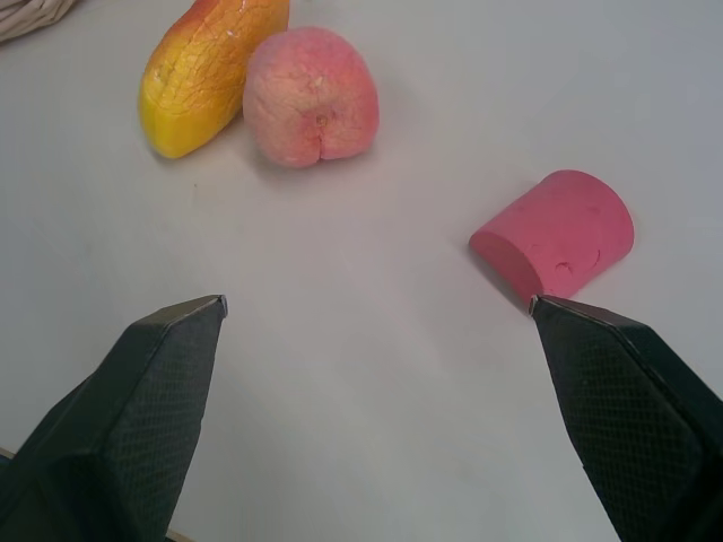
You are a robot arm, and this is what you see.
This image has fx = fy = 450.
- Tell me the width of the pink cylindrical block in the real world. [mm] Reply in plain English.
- The physical width of the pink cylindrical block comes out to 58mm.
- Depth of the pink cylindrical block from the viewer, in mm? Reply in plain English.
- The z-distance from the camera to the pink cylindrical block is 178mm.
